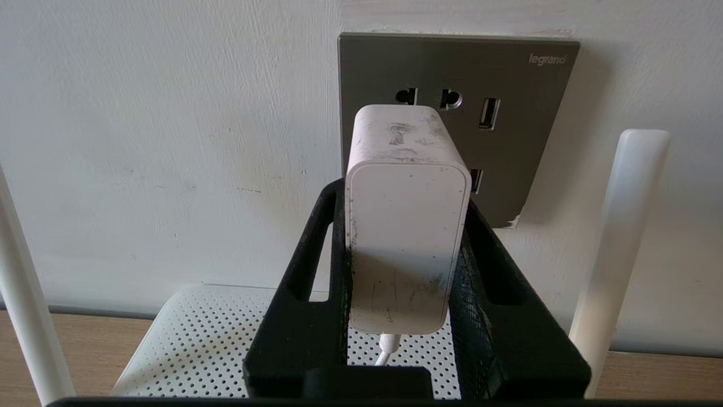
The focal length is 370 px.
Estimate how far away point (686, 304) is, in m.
0.25
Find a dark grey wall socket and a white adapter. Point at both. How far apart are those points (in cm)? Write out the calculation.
Dark grey wall socket: pixel (488, 79), depth ≈ 14.7 cm
White adapter: pixel (408, 174), depth ≈ 8.6 cm
Difference across the image ≈ 5.9 cm
Depth difference = 14.7 - 8.6 = 6.1 cm
Straight-line distance = √(difference across the image² + depth difference²) = √(5.9² + 6.1²) = 8.5 cm
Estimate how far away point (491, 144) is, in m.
0.16
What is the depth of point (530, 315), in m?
0.07
